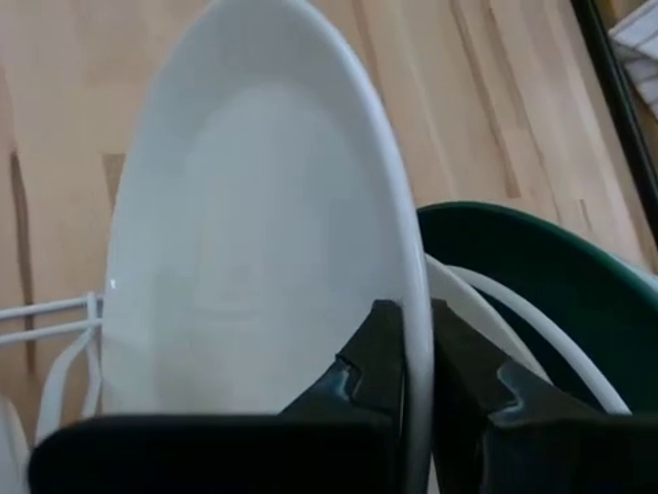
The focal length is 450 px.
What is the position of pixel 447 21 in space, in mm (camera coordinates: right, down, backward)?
(116, -220, -424)

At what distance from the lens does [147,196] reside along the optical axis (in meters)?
0.212

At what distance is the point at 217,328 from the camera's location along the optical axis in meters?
0.192

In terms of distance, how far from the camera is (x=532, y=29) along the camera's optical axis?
470mm

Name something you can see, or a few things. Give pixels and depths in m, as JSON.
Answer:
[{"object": "lifted white plate", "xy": [254, 235], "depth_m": 0.177}]

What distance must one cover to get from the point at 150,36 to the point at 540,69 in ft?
1.262

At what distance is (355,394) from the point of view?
0.062 metres

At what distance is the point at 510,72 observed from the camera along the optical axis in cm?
44.3

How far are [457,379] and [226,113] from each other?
0.150 m

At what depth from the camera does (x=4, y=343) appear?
9.75 inches

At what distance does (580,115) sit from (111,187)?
468 mm

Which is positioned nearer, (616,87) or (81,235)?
(81,235)

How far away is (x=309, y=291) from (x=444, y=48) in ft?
1.157

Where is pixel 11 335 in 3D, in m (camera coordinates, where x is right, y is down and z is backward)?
(-0.166, 0.047, -0.249)

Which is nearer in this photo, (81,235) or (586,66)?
(81,235)

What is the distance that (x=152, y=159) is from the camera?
207mm

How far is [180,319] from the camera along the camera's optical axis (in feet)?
0.671
